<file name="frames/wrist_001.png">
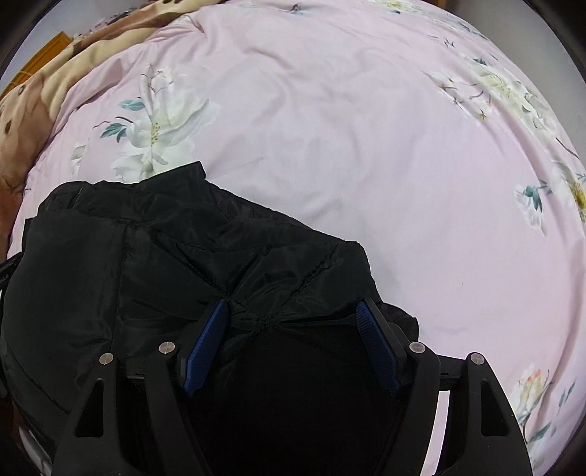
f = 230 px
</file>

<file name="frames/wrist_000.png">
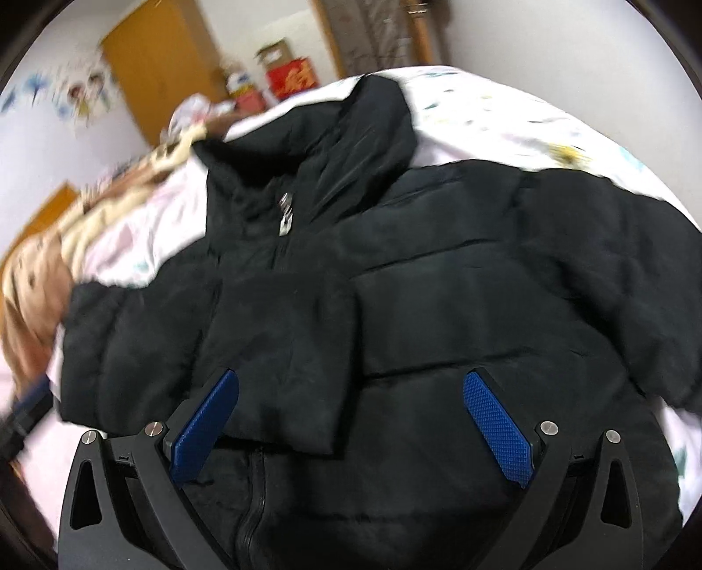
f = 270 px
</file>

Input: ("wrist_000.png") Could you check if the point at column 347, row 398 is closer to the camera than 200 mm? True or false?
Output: True
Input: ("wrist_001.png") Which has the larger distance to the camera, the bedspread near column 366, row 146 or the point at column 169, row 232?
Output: The bedspread near column 366, row 146
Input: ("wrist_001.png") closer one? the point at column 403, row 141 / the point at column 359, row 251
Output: The point at column 359, row 251
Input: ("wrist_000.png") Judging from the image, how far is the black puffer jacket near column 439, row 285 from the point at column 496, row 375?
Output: Around 68 mm
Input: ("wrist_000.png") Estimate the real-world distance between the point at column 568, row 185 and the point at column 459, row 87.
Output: Around 424 mm
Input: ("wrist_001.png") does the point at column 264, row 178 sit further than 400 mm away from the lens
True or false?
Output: False
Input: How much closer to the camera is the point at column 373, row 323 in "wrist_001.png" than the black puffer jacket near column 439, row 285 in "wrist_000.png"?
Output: 71 mm
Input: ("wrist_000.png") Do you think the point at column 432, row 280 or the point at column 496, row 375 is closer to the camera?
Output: The point at column 496, row 375
